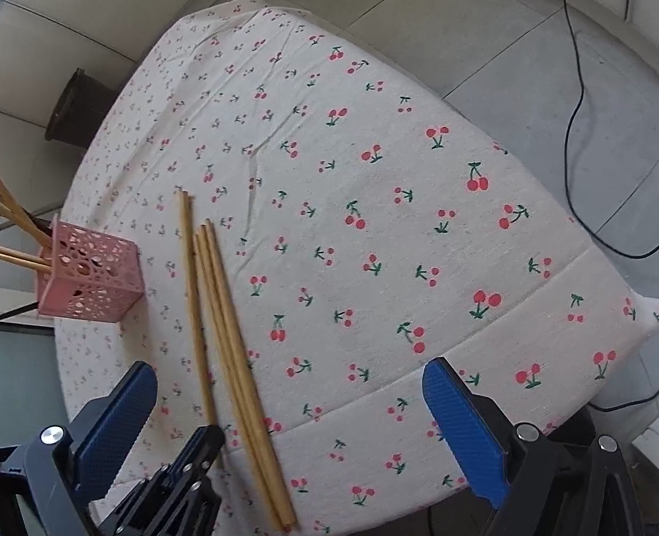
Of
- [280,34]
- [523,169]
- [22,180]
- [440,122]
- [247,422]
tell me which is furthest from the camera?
[22,180]

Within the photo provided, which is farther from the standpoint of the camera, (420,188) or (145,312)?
(145,312)

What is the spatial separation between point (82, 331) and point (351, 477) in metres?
0.413

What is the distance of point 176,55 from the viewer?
1.154ft

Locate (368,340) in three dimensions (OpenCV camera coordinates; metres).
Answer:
(0.022, 0.040, 0.181)

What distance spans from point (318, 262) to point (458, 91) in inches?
16.41

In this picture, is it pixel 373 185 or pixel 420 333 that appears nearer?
pixel 420 333

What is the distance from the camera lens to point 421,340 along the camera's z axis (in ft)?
0.548

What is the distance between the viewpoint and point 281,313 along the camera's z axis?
0.212 metres

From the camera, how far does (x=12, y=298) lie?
0.411 m

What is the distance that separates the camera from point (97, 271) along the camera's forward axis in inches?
9.99

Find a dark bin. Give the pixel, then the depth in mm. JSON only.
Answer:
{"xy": [76, 104], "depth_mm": 669}

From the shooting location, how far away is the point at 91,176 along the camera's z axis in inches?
16.51

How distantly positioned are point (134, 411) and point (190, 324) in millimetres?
167

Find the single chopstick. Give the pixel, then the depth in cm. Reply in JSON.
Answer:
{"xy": [192, 293], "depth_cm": 24.9}

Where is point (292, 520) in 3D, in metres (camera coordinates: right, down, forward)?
(-0.019, 0.171, 0.176)

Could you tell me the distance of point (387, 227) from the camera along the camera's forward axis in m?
0.187

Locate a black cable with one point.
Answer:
(582, 94)

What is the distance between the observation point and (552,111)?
364 millimetres

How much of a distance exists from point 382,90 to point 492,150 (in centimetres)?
8.5

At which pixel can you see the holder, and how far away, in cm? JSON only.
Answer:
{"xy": [91, 282], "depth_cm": 24.1}
